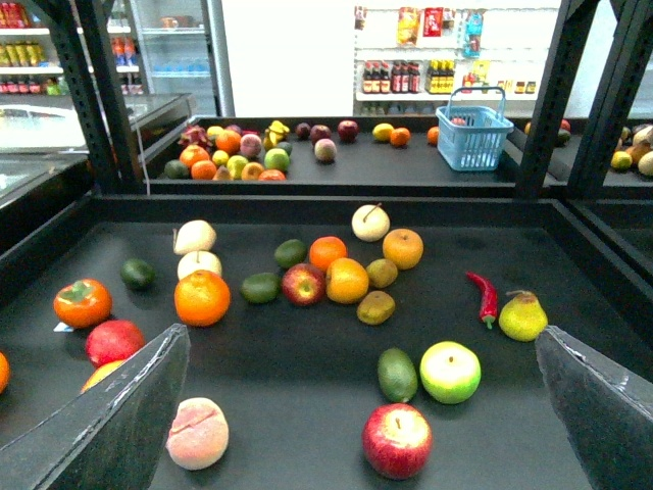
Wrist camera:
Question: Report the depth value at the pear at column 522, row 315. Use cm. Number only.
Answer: 66.8

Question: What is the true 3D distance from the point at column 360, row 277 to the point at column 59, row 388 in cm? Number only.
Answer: 51.2

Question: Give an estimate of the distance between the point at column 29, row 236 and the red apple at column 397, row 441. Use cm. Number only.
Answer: 83.5

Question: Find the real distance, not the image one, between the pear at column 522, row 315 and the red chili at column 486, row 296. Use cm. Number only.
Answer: 10.2

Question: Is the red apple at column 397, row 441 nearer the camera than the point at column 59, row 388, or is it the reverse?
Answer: red apple at column 397, row 441

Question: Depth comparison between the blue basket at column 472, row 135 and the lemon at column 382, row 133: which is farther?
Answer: lemon

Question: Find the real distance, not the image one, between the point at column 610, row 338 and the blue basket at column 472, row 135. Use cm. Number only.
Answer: 93.3

